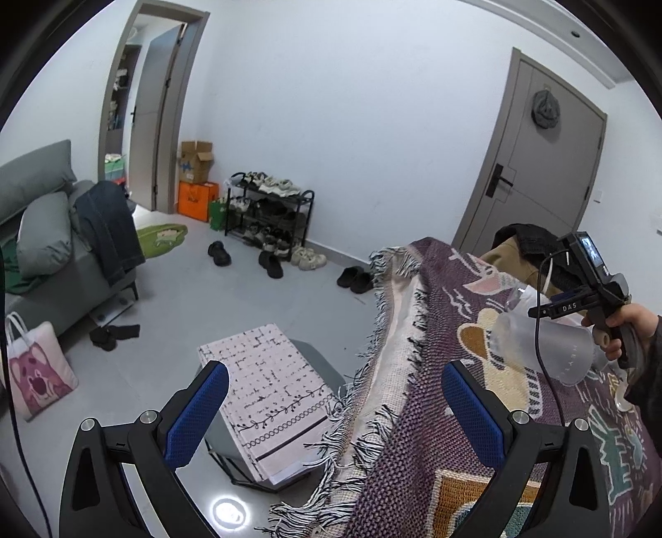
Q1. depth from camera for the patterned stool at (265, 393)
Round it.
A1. 0.5 metres

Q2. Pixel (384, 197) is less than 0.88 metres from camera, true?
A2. no

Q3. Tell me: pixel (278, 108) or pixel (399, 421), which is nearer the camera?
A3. pixel (399, 421)

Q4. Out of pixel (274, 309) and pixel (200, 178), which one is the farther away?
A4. pixel (200, 178)

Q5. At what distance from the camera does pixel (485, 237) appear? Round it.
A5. 1.5 metres

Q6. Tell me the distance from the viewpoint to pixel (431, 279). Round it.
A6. 0.3 metres

